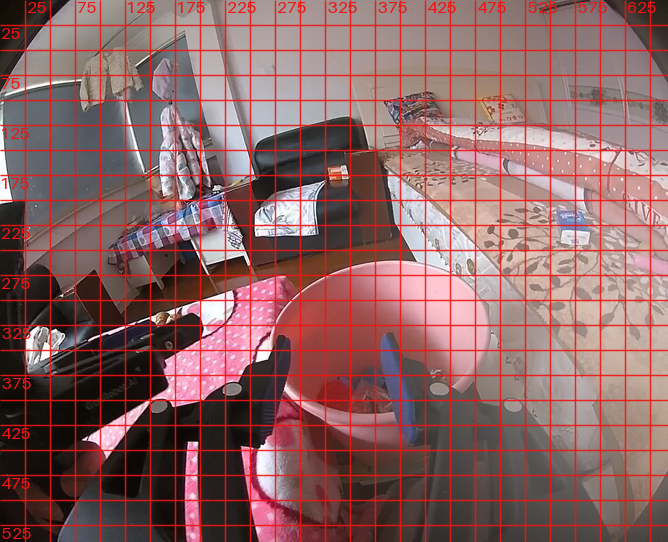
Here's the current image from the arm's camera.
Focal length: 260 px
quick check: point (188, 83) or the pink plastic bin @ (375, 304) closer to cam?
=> The pink plastic bin @ (375, 304).
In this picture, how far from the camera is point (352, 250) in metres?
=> Roughly 1.53 m.
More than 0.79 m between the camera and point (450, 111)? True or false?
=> True.
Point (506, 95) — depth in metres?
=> Roughly 1.34 m.
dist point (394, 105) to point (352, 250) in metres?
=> Roughly 1.11 m.
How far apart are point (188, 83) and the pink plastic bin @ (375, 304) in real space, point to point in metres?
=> Roughly 2.40 m.
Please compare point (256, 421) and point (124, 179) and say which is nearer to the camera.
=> Point (256, 421).
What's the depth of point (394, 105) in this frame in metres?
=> Roughly 1.51 m.
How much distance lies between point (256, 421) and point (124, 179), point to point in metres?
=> Roughly 2.77 m.
